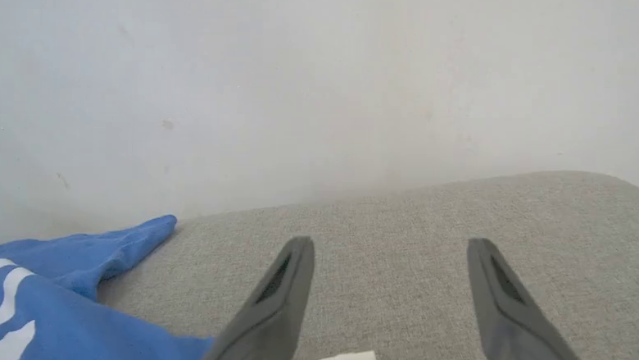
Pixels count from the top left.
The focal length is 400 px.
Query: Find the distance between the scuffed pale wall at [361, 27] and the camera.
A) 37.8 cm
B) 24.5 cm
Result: A
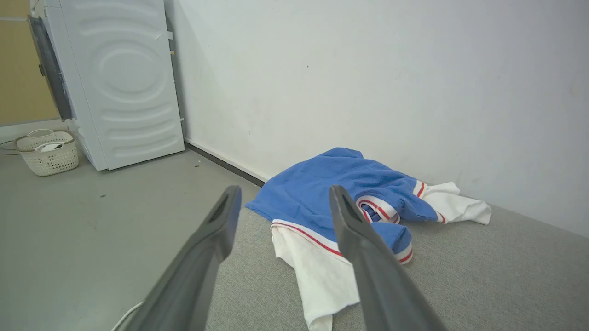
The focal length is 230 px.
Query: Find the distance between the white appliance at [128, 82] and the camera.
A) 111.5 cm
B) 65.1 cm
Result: A
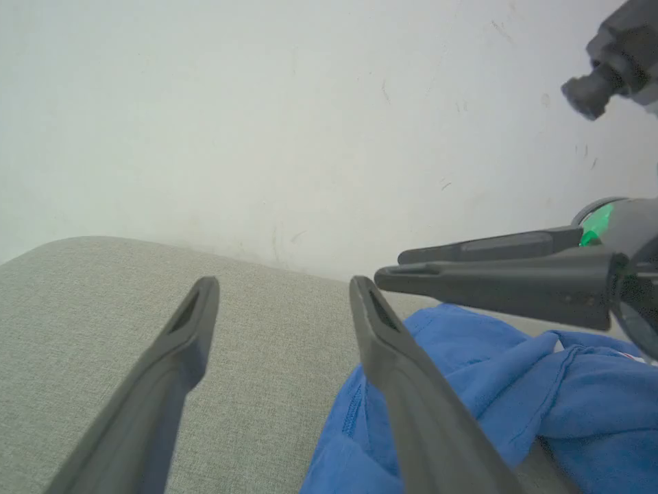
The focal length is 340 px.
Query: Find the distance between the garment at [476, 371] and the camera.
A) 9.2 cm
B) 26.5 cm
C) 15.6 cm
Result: B
